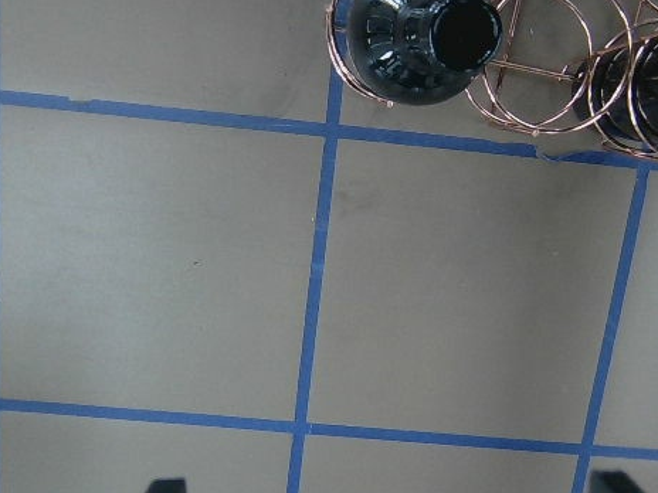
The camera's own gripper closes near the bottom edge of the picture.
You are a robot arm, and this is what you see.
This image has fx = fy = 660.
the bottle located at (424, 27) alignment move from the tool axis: 1 in right, then 5 in up
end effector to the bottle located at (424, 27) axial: 3 in
